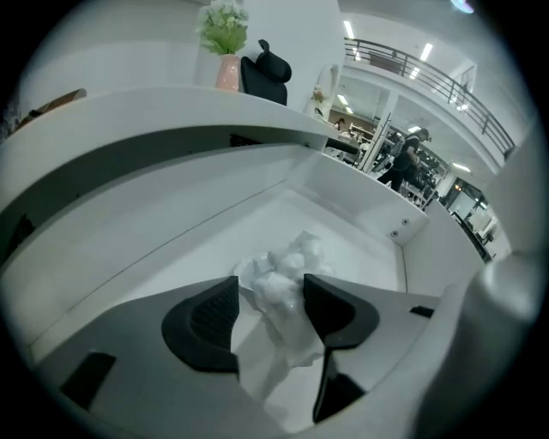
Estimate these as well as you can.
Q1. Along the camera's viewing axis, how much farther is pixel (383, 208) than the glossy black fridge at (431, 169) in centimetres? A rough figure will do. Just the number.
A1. glossy black fridge not found

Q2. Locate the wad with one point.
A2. (284, 282)

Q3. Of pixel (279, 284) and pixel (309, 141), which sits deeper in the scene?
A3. pixel (309, 141)

